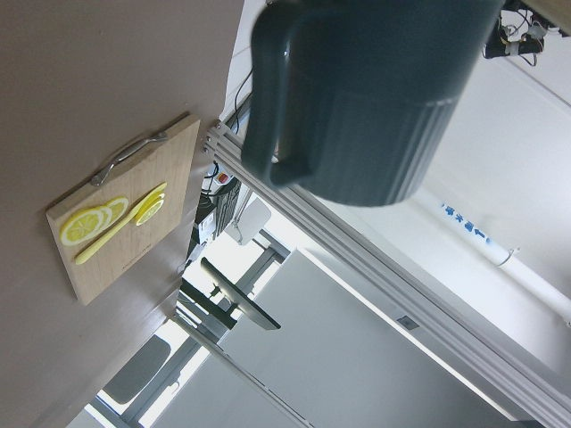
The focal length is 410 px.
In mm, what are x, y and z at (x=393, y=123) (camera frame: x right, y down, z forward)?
(42, -37, 163)

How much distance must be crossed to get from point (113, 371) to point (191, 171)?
3.445ft

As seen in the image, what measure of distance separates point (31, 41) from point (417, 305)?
0.590 metres

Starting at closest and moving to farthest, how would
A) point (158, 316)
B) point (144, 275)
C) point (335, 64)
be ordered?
point (335, 64)
point (144, 275)
point (158, 316)

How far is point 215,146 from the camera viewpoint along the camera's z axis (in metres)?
0.686

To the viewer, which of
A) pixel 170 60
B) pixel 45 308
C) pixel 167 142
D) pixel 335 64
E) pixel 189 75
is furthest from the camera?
pixel 45 308

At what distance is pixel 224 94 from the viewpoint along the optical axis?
0.638m

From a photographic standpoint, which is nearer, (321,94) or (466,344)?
(321,94)

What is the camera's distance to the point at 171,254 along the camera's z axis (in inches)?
41.10

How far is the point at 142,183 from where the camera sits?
57.6 cm

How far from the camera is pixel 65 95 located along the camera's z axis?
0.365 m

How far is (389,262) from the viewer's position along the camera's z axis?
653mm

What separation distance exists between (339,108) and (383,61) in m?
0.024

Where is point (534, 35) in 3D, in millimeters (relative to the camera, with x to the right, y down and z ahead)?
(555, -405, 920)

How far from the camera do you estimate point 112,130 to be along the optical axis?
0.462m

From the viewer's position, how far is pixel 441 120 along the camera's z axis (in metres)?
0.173

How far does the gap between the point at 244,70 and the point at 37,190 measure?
23.71 inches

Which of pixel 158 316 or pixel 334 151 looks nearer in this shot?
pixel 334 151

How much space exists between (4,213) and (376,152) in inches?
15.37

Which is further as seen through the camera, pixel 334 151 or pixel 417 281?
pixel 417 281

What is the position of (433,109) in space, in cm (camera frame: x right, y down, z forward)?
(5.8, -4.2, 16.3)

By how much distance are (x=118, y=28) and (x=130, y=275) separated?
2.041 ft

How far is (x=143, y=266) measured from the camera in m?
0.904
